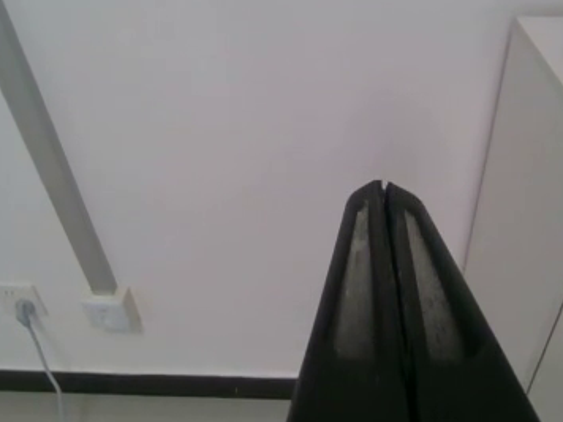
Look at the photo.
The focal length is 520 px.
How far is point (105, 373) from me, looking through this camera?
Answer:
110.5 centimeters
What is the depth value of point (234, 127)?
Answer:
70.6 centimeters
I need the actual distance from point (105, 373) to point (176, 346), not the on-screen one.
Answer:
18.8 centimeters
Quick check: how far is point (238, 285) from point (234, 127)?
Answer:
30.7 centimeters
Distance of point (168, 353) relative to point (32, 49)?
Answer:
60.6 centimeters
